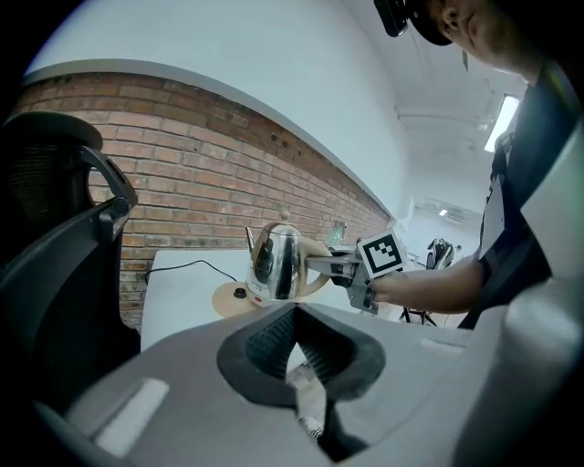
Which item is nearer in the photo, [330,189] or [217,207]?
[217,207]

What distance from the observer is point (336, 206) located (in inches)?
48.33

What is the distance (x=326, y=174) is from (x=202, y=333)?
1.118 m

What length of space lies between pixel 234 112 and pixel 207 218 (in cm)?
51.2

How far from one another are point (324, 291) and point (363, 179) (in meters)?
1.074

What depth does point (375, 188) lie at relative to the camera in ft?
4.572

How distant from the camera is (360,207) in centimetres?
160.3

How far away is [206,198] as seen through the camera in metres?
0.547

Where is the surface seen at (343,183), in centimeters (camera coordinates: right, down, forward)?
(45.1, -45.8, 119.9)

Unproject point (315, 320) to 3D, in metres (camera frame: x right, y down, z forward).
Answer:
(0.014, 0.060, 0.085)

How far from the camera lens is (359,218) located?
1676 millimetres

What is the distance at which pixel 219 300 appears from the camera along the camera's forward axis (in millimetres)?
335

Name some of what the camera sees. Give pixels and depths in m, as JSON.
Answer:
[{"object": "kettle", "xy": [275, 263], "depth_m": 0.278}]

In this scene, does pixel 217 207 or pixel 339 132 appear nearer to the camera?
pixel 217 207

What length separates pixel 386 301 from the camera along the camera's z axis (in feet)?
0.753

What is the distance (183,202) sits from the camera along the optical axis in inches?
19.19

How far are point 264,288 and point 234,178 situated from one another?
54.5 cm

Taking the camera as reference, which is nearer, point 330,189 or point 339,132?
point 339,132
